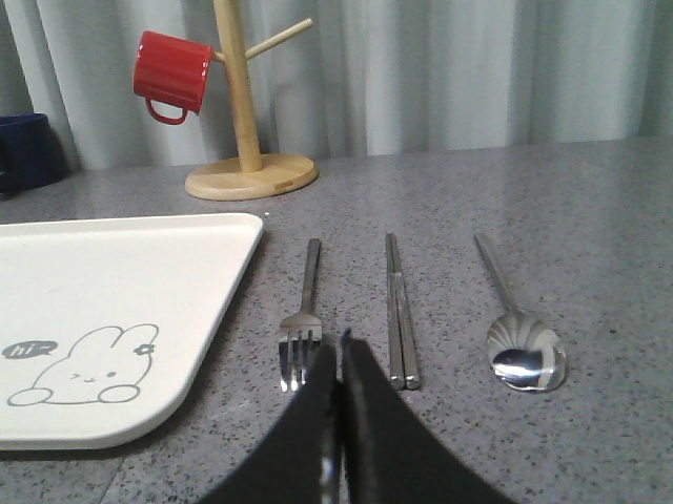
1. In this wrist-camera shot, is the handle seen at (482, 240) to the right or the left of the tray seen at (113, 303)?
right
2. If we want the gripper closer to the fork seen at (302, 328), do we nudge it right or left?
left
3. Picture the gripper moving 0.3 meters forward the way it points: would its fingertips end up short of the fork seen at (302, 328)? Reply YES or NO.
NO
